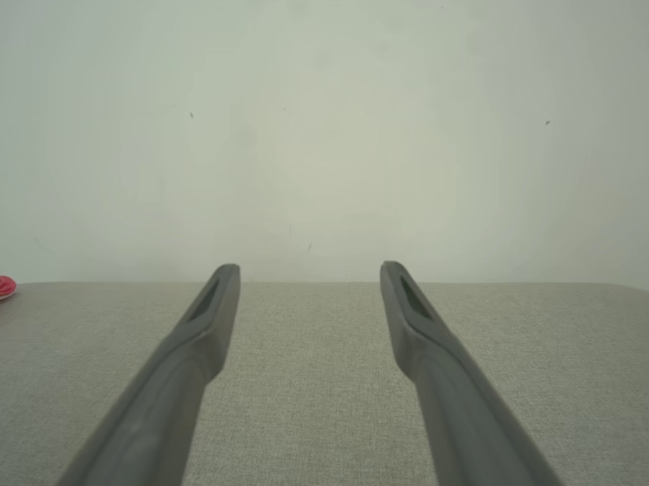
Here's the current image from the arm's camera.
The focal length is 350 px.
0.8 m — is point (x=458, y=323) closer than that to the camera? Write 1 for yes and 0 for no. 1
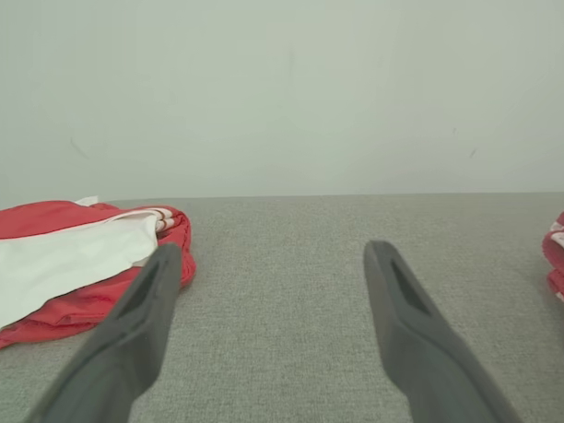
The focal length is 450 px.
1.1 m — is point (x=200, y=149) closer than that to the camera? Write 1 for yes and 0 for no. 1
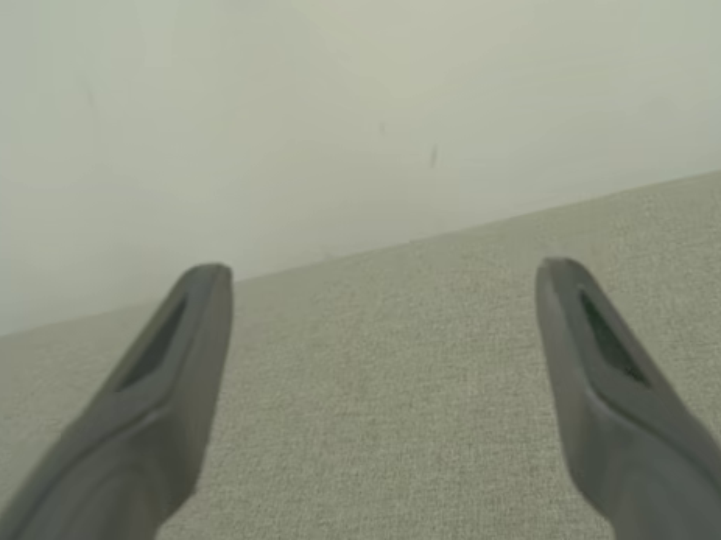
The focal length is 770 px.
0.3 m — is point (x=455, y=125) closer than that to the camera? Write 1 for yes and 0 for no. 0
